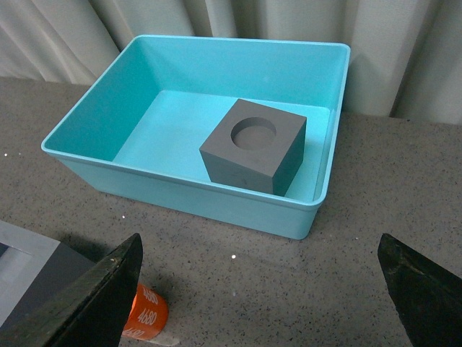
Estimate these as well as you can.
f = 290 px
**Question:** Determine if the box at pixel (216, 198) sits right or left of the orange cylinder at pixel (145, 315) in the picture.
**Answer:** right

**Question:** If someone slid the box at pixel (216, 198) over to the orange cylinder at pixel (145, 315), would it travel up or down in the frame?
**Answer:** down

